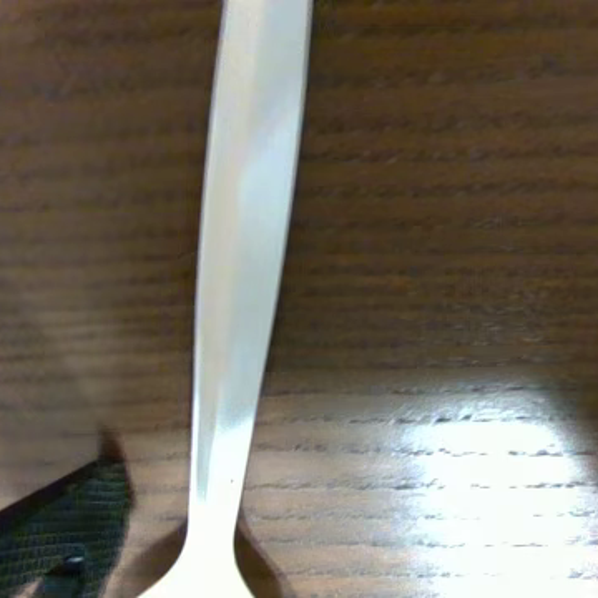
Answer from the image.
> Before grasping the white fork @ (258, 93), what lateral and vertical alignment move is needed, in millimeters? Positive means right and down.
-13, -66
